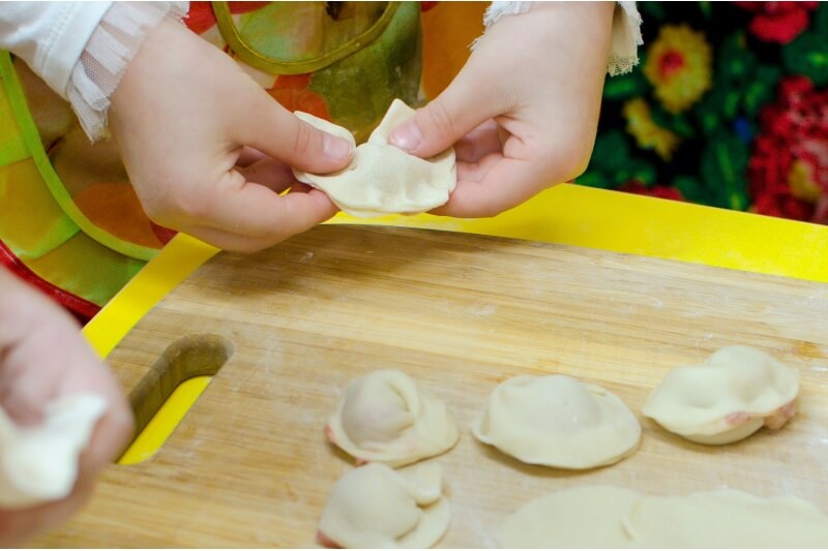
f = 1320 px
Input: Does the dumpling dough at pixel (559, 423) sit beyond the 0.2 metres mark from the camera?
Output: Yep
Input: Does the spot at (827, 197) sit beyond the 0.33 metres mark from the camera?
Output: Yep
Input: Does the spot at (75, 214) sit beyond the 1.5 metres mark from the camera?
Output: Nope
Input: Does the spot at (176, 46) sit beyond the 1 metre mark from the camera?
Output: Nope
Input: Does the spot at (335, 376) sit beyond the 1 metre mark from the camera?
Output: Nope
